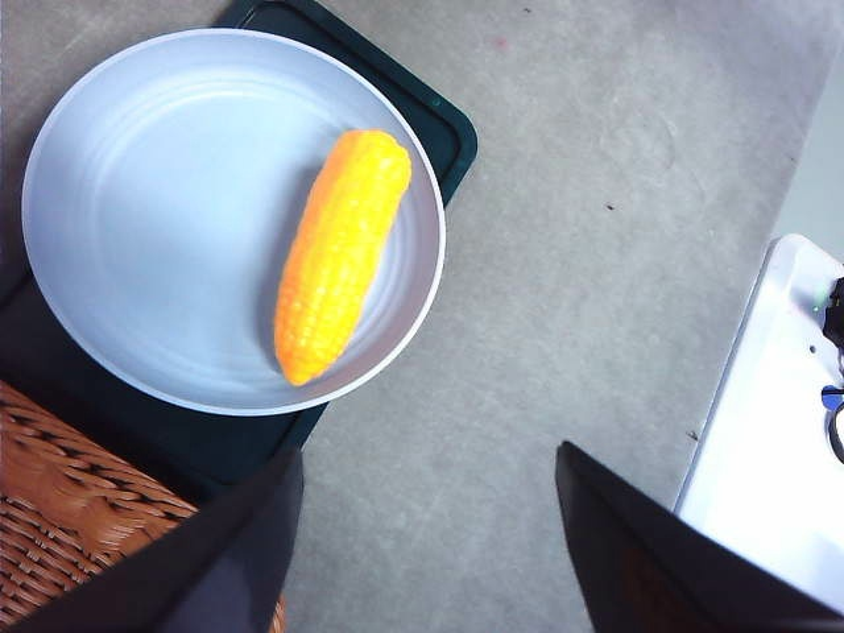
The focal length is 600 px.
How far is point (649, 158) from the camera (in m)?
0.435
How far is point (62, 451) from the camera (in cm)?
23.7
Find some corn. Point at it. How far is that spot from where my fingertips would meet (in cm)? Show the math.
Where the fingertips would meet: at (436, 461), depth ≈ 12.3 cm
Corn: at (340, 249), depth ≈ 29.6 cm
Ahead = object depth − fingertip depth = 29.6 − 12.3 = 17.3 cm
Right of the fingertips ≈ -4.6 cm
Down from the fingertips ≈ -6.3 cm
Straight-line distance = √(ahead² + right² + down²) = √(17.3² + (-4.6)² + (-6.3)²) = 19.0 cm
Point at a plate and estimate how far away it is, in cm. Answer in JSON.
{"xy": [160, 198], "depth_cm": 31.8}
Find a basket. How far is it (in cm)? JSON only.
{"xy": [65, 514], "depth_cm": 25.7}
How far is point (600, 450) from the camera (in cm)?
37.6
